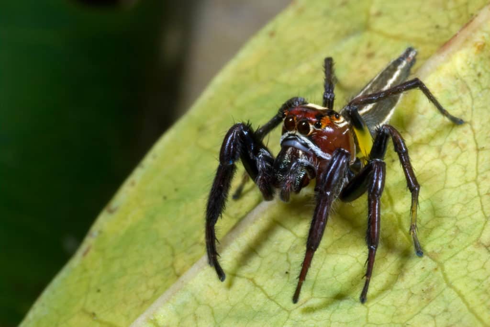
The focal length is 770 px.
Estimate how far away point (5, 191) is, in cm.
4.5
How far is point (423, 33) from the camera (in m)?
0.038
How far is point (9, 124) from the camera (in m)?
0.046
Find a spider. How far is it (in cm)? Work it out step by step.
Pixel: (325, 157)
Endpoints: (205, 228), (432, 96)
Span in the image = sqrt((432 - 205)^2 + (228 - 96)^2) = 263 px
Actual span: about 1.2 cm
Distance from the camera = focal length * actual span / span in the image = 770 * 1.2 / 263 = 3.5 cm
